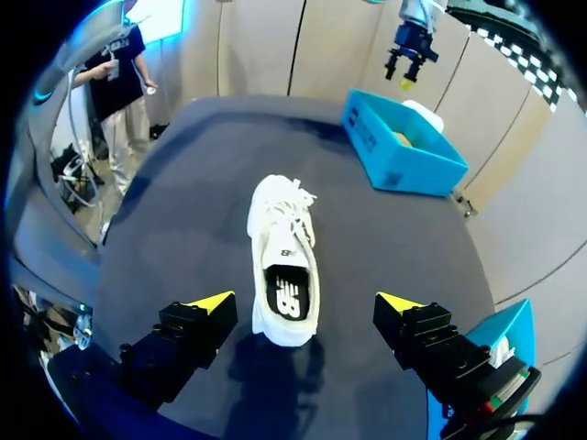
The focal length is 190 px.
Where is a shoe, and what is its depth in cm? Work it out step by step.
Position in the image: (286, 304)
Edge pixels: (253, 262), (314, 259)
Size in the image = sqrt((314 - 253)^2 + (262 - 259)^2) = 61 px
Actual size ≈ 7.2 cm
Distance from the camera = focal length * actual size / size in the image = 190 * 7.2 / 61 = 22.4 cm
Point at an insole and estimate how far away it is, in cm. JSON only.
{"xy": [288, 281], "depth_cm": 26.2}
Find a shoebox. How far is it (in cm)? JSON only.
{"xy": [408, 158], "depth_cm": 37.2}
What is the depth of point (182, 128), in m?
0.49
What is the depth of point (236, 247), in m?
0.32
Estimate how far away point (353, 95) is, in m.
0.52
